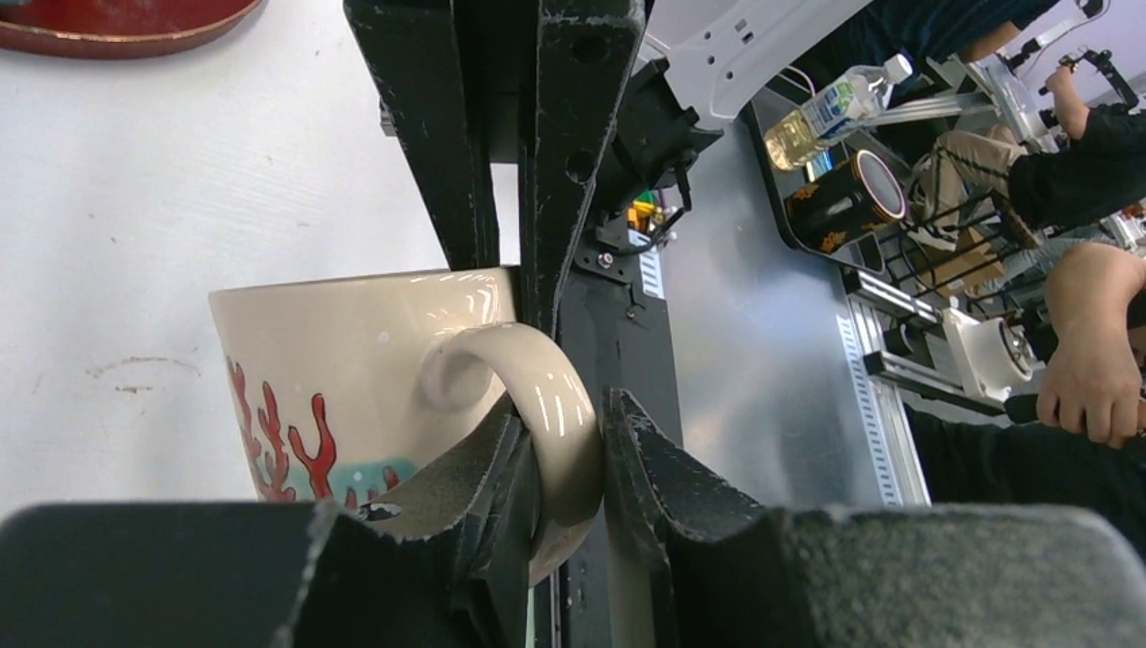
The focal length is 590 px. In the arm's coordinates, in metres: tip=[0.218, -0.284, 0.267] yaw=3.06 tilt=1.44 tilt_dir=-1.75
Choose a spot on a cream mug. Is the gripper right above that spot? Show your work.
Cream mug: pixel (376, 361)
Where the gripper would land: (314, 550)
Gap right in the picture ≈ -0.044 m, after correcting for the viewing angle (in raw pixels, the point is right of the landing spot)
Gap up in the picture ≈ 0.007 m
Picture right, in the arm's axes = (cos(yaw), sin(yaw)) = (cos(3.06), sin(3.06)) = (-0.997, 0.082)
Picture up, in the arm's axes = (-sin(yaw), cos(yaw)) = (-0.082, -0.997)
Move = gap right · picture right + gap up · picture up = -0.044 · (-0.997, 0.082) + 0.007 · (-0.082, -0.997) = (0.043, -0.011) m
Goal = tip + move = (0.218, -0.284) + (0.043, -0.011) = (0.261, -0.295) m
Distance to move = √(0.043² + (-0.011)²) = 0.044 m
Lined up (within 0.02 m)? 0.044 ≥ 0.02, so no
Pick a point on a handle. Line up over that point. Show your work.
Handle: pixel (507, 350)
Where the gripper would land: (314, 550)
Gap right in the picture ≈ -0.025 m, after correcting for the viewing angle (in raw pixels, the point is right of the landing spot)
Gap up in the picture ≈ 0.002 m
Picture right, in the arm's axes = (cos(yaw), sin(yaw)) = (cos(3.06), sin(3.06)) = (-0.997, 0.082)
Picture up, in the arm's axes = (-sin(yaw), cos(yaw)) = (-0.082, -0.997)
Move = gap right · picture right + gap up · picture up = -0.025 · (-0.997, 0.082) + 0.002 · (-0.082, -0.997) = (0.025, -0.004) m
Goal = tip + move = (0.218, -0.284) + (0.025, -0.004) = (0.243, -0.288) m
Distance to move = √(0.025² + (-0.004)²) = 0.025 m
Lined up to begin with (within 0.02 m)? 0.025 ≥ 0.02, so no
